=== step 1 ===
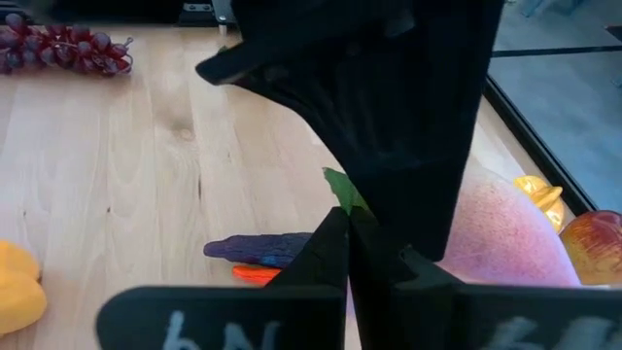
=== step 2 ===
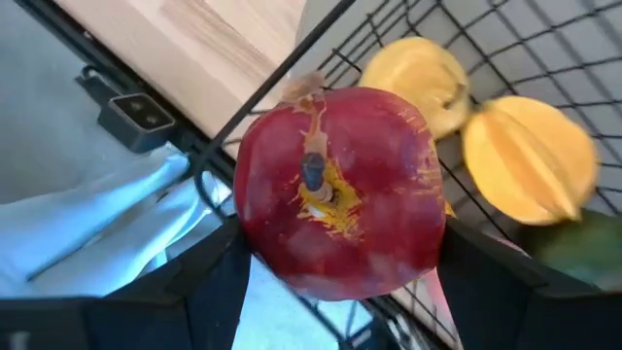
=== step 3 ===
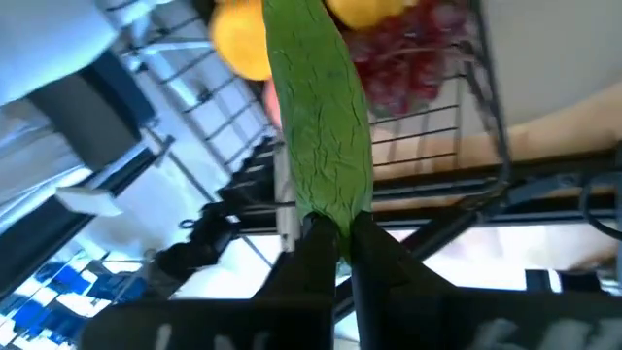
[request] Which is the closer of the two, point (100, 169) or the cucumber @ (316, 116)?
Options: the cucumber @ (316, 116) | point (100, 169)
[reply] the cucumber @ (316, 116)
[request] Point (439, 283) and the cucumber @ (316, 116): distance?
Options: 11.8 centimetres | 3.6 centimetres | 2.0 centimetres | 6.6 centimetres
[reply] 6.6 centimetres
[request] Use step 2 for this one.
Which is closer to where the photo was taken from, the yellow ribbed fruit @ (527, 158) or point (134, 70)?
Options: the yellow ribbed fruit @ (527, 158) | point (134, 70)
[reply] the yellow ribbed fruit @ (527, 158)
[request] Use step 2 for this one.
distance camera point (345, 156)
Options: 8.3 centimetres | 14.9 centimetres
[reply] 8.3 centimetres
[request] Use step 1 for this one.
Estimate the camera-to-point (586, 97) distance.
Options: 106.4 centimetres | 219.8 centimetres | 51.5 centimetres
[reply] 219.8 centimetres
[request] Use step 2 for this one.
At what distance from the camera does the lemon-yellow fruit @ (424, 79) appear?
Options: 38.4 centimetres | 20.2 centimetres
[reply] 20.2 centimetres
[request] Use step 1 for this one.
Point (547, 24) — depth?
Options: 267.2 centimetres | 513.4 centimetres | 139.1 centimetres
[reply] 267.2 centimetres
